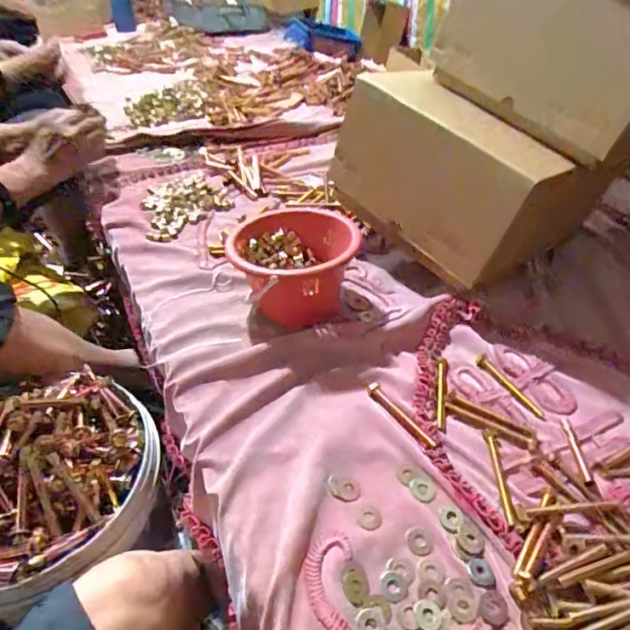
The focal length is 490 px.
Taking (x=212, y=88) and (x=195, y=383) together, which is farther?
(x=212, y=88)

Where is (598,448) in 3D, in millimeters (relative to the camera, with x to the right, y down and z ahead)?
(324, 153, 558)

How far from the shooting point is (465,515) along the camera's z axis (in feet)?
1.612

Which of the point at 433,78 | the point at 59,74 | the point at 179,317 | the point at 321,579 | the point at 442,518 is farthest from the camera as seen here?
the point at 59,74

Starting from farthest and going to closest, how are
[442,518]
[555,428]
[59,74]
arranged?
[59,74], [555,428], [442,518]

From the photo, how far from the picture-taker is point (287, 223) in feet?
2.359

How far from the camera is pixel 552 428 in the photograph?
56.9 centimetres

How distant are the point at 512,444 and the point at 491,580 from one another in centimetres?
15.3

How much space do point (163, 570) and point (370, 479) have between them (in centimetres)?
22.4

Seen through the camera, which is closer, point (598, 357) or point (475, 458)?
point (475, 458)

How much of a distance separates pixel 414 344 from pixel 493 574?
0.286 m

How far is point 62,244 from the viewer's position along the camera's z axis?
149.6 cm

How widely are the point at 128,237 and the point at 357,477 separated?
0.574m

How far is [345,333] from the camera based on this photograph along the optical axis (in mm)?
654

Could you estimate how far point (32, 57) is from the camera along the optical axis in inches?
54.09

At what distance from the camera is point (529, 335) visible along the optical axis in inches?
27.76

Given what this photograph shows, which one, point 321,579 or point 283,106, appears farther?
point 283,106

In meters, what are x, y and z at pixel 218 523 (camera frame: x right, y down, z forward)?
(-0.098, 0.210, 0.492)

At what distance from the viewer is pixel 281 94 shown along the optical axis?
1291mm

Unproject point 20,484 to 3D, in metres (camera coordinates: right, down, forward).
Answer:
(-0.349, 0.201, 0.578)

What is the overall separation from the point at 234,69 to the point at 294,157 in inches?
16.71

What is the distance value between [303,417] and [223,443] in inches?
3.74

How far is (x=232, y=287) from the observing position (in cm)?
72.9
